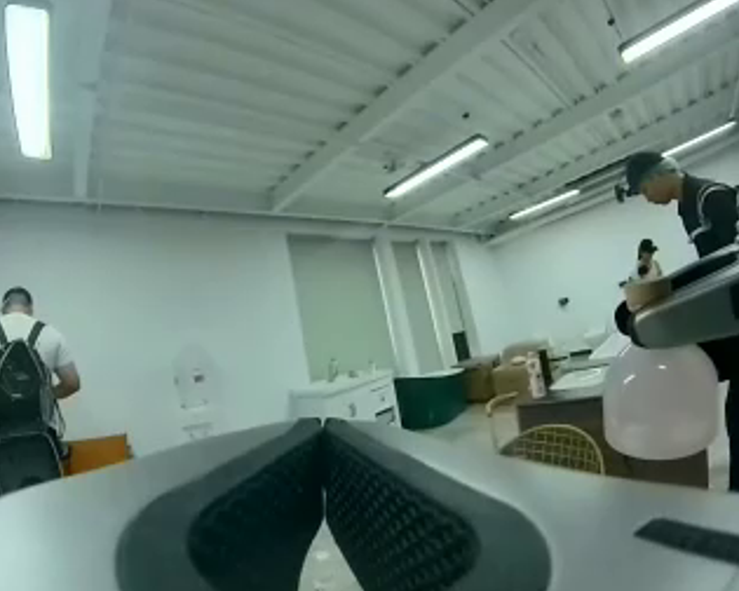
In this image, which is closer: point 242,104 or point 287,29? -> point 287,29
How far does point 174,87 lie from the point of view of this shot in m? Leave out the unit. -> 1.77
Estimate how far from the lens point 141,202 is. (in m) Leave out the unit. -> 2.67
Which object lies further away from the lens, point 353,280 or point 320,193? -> point 353,280
